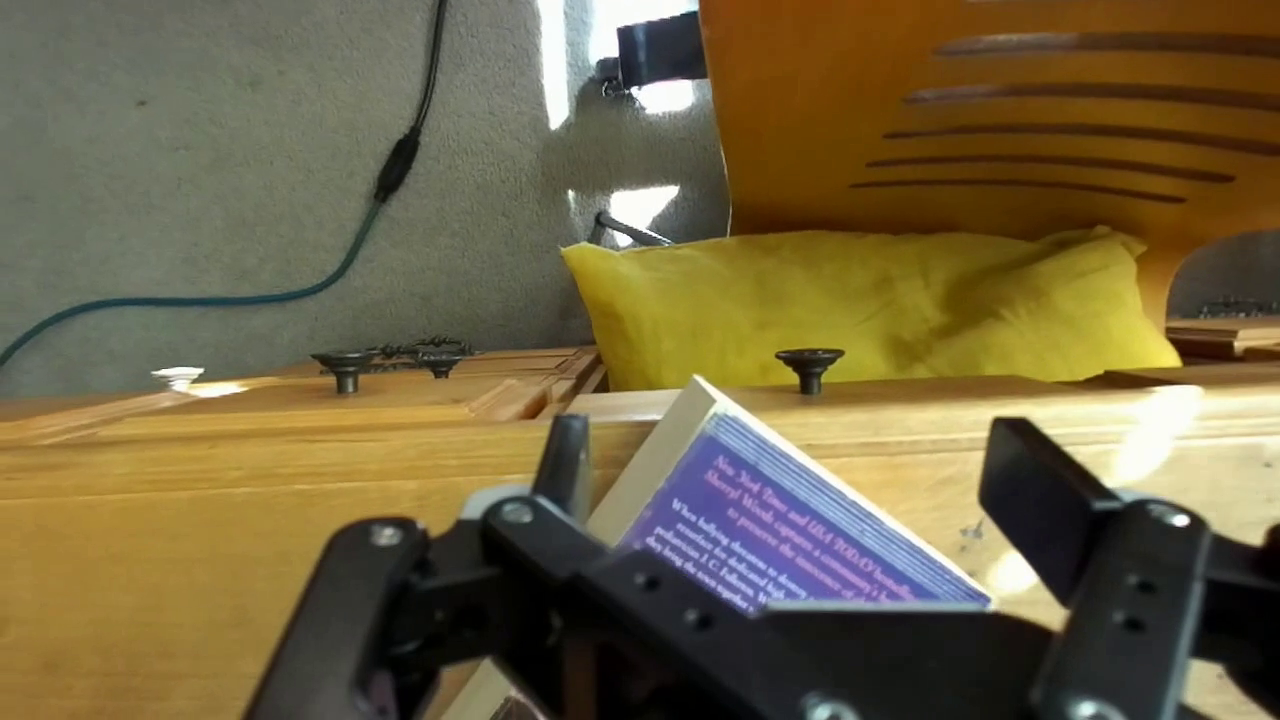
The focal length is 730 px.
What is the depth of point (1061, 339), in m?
0.477
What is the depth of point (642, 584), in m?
0.091
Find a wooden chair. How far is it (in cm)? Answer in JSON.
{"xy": [1000, 111], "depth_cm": 36.5}
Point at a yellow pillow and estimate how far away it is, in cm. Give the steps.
Location: (869, 310)
Edges: (588, 313), (1141, 302)
Span in pixels = sqrt((1141 - 588)^2 + (313 - 302)^2) = 553 px
Actual span: about 38.6 cm
Distance = focal length * actual span / span in pixels = 730 * 38.6 / 553 = 51.0 cm
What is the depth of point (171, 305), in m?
0.987
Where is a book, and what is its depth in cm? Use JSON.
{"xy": [761, 509], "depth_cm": 20.9}
